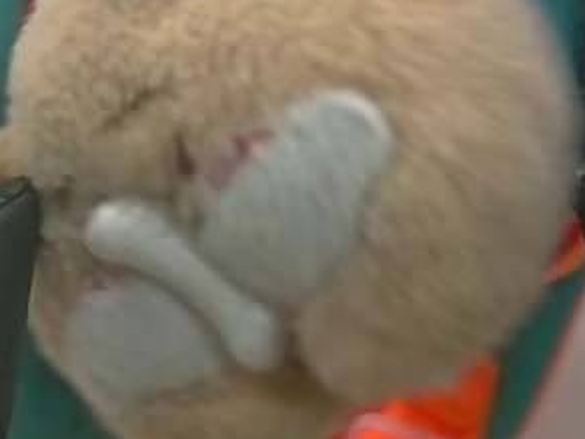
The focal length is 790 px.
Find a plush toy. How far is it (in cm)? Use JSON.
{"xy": [293, 127], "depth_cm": 8.6}
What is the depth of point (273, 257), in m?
0.090
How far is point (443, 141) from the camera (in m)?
0.086
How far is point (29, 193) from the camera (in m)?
0.099
